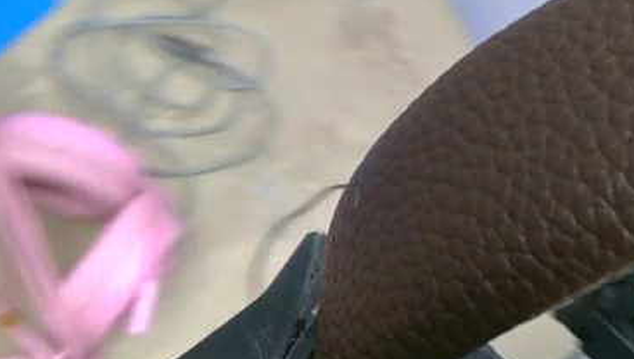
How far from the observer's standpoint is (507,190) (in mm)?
67

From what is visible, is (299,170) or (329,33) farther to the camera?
(329,33)

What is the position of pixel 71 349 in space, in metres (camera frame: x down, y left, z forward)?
(0.100, 0.144, 0.469)

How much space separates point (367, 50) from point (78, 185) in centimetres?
38.4

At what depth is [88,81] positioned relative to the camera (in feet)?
1.992

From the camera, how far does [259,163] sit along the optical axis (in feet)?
2.170

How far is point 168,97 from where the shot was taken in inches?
25.16

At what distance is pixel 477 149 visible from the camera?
2.77 inches

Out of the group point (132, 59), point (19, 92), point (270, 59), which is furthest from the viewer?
point (270, 59)

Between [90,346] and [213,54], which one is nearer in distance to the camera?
[90,346]

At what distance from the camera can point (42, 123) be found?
0.478 meters

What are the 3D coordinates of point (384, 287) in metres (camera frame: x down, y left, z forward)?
(0.010, -0.007, 0.073)

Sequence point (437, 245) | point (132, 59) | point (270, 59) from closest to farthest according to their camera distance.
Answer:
1. point (437, 245)
2. point (132, 59)
3. point (270, 59)

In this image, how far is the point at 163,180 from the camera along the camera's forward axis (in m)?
0.612

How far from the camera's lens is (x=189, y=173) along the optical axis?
0.625 metres

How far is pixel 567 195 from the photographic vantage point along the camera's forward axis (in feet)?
0.207

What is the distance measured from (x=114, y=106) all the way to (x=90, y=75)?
0.102 feet

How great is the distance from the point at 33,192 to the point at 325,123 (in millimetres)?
288

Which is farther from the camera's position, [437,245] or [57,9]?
[57,9]

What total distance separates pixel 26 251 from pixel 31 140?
0.066 metres

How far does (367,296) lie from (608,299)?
0.380 metres

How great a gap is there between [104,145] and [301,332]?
41.8cm

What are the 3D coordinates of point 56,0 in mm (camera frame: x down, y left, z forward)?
(-145, 208, 615)
